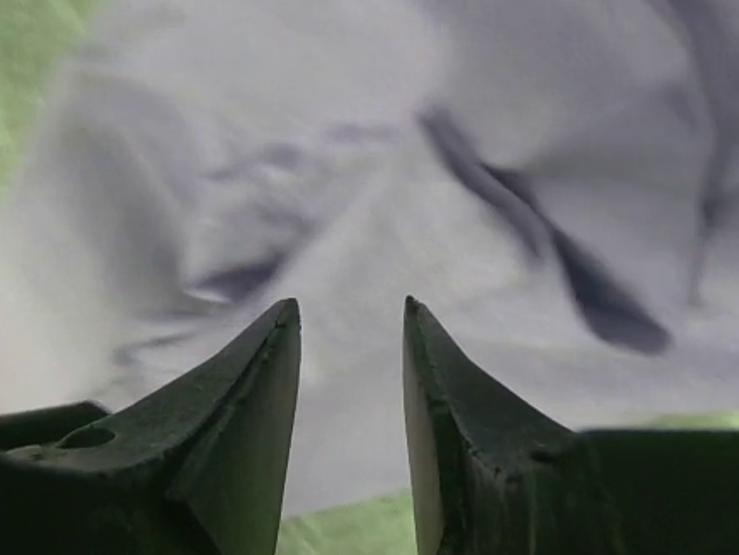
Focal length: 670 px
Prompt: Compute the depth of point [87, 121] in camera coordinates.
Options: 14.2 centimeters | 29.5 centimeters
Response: 29.5 centimeters

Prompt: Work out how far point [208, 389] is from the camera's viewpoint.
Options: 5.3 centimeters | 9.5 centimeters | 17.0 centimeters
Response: 9.5 centimeters

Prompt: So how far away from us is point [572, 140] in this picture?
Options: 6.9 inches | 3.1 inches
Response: 6.9 inches

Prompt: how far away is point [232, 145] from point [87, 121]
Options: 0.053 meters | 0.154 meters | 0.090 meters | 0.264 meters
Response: 0.090 meters

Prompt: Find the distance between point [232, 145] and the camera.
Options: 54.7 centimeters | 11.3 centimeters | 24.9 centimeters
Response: 24.9 centimeters

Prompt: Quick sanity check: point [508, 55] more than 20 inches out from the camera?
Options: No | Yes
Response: No

